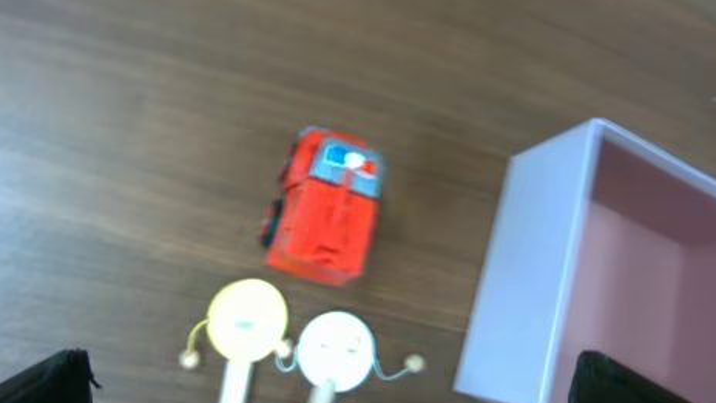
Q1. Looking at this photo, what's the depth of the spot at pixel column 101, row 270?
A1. Approximately 29.5 cm.

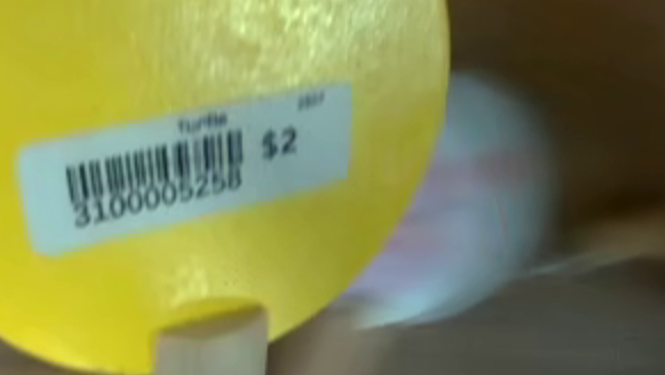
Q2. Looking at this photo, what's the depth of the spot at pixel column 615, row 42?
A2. Approximately 15.3 cm.

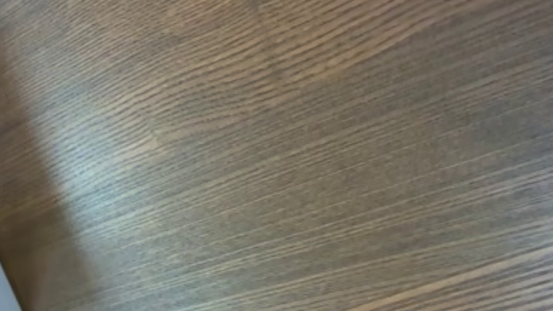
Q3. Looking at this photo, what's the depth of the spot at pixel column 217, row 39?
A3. Approximately 23.9 cm.

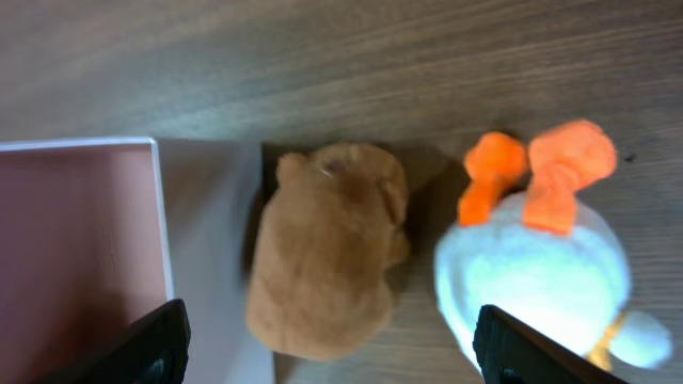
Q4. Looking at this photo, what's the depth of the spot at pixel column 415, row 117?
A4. Approximately 20.6 cm.

